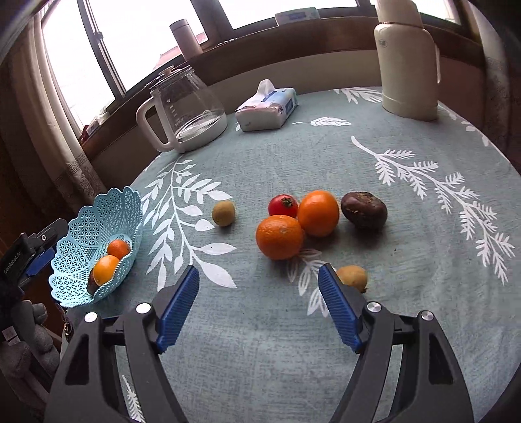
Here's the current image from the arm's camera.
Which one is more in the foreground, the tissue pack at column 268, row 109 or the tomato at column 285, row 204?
the tomato
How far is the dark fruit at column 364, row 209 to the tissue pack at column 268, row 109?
27.4 cm
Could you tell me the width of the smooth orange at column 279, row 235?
I'd put it at 3.8 cm.
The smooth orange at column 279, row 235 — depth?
Its depth is about 15.0 cm.
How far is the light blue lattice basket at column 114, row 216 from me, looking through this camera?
Approximately 28.9 cm.
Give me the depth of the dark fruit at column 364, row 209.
It's about 14.2 cm away.
